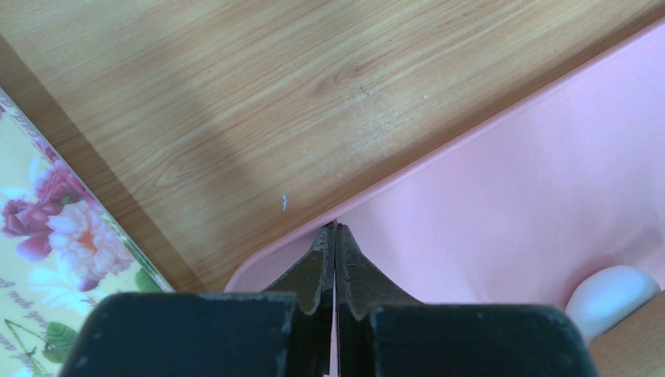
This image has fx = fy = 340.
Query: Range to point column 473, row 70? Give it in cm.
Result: around 15 centimetres
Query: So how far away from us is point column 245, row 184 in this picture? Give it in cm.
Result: around 14 centimetres
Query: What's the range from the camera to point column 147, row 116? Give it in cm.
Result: around 13 centimetres
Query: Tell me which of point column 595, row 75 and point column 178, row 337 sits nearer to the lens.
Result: point column 178, row 337
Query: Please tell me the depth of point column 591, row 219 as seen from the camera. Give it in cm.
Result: around 19 centimetres
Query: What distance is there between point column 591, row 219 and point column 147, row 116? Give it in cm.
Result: around 22 centimetres
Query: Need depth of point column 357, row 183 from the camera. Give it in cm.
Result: around 15 centimetres
